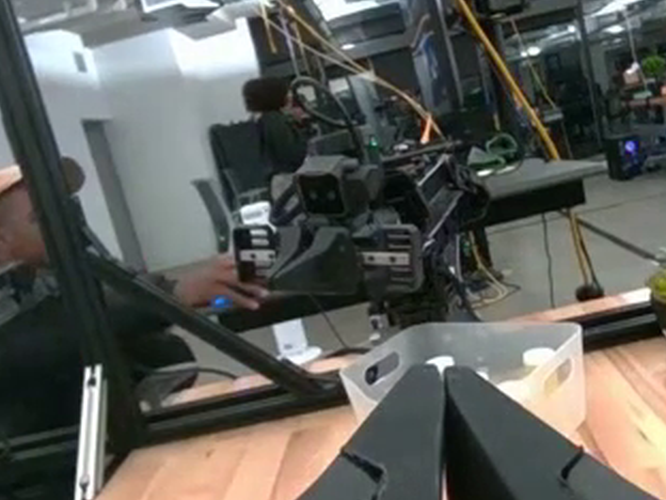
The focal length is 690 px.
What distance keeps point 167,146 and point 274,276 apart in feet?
16.699

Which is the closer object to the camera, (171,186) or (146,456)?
(146,456)

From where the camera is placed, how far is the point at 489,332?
2.167 feet

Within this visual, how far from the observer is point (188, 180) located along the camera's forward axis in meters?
5.440

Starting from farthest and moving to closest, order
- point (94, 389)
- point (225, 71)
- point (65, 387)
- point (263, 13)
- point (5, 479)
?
point (225, 71)
point (263, 13)
point (65, 387)
point (5, 479)
point (94, 389)

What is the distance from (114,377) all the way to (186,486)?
178 millimetres

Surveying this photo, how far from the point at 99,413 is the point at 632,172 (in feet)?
17.252

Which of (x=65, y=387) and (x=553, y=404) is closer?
(x=553, y=404)

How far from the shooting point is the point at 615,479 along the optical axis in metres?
0.066

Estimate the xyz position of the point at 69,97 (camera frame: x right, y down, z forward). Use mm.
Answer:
(-1927, -1118, 5271)

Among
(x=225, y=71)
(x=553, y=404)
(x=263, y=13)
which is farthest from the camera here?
(x=225, y=71)

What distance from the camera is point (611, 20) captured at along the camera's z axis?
5095 mm

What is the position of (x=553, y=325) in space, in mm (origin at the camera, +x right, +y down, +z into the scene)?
(197, 68, 604)

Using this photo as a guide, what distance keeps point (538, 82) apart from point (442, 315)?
483.5cm

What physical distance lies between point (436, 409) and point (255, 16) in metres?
5.502

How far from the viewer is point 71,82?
531.0cm

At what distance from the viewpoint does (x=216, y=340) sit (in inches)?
31.08

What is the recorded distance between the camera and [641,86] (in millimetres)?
5080

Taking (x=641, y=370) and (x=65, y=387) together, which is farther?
(x=65, y=387)

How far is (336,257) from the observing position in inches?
23.48

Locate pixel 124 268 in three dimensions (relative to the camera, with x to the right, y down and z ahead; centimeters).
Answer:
(-23.1, 2.1, 79.1)

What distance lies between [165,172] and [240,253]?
4.978 m

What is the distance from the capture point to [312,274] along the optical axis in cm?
58.8
